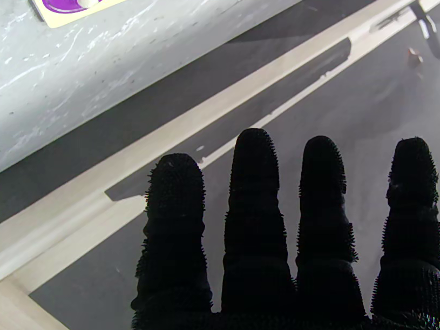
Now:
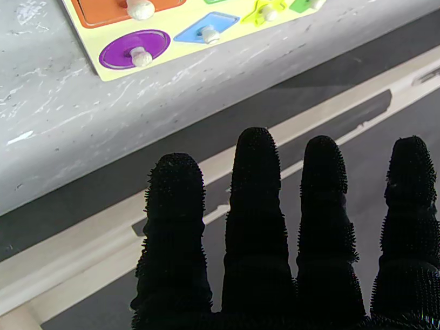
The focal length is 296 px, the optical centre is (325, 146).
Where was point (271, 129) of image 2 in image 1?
[234, 85]
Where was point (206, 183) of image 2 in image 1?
[175, 144]
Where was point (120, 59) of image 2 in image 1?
[65, 0]
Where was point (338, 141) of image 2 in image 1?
[302, 93]
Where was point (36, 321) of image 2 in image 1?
[23, 291]
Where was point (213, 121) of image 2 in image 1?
[172, 80]
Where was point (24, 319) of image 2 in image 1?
[10, 291]
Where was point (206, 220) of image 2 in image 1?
hidden
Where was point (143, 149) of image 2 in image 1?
[102, 114]
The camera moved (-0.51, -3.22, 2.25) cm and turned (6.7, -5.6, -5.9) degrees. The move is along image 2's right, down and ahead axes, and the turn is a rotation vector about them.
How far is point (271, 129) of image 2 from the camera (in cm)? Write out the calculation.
Match in image 1: (234, 85)
Lens distortion: small
With the camera's turn undone = (234, 85) rotated by (-6.7, 5.6, 5.9) degrees = (271, 114)
Parallax in y = 114 - 129 = -15 px
Pixels from centre = 114 - 146 = -32 px
Depth = (focal length * move down - pixels from centre * move ahead) / parallax = (296 * (-3.22) - (-32) * 2.25) / (-15) = (-953.12 - (-72)) / (-15) = -881.12 / (-15) = 58.7 cm
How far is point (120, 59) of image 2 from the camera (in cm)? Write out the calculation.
Match in image 1: (65, 0)
Lens distortion: too large to triangulate
Depth by eye: about 21.0 cm
